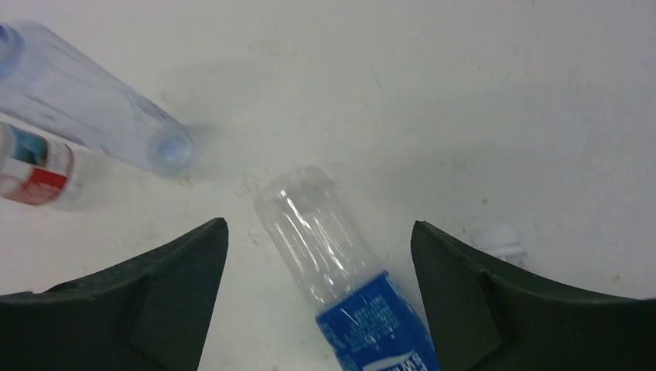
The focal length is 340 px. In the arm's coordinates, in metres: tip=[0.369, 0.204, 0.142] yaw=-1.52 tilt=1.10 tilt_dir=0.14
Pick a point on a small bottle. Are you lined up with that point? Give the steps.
Small bottle: at (39, 166)
Going straight down, the gripper lands at: (350, 242)
Error right in the image ~ -0.267 m
Error up in the image ~ 0.065 m
Image right, in the arm's axes = (cos(yaw), sin(yaw)) = (cos(-1.52), sin(-1.52)) = (0.051, -0.999)
Image up, in the arm's axes = (-sin(yaw), cos(yaw)) = (0.999, 0.051)
Move = error right * image right + error up * image up = -0.267 * (0.051, -0.999) + 0.065 * (0.999, 0.051) = (0.051, 0.270) m
Goal = tip + move = (0.369, 0.204) + (0.051, 0.270) = (0.420, 0.474) m
Length of the move = sqrt(0.051**2 + 0.270**2) = 0.275 m
Lined up (within 0.02 m)? 0.275 >= 0.02, so no
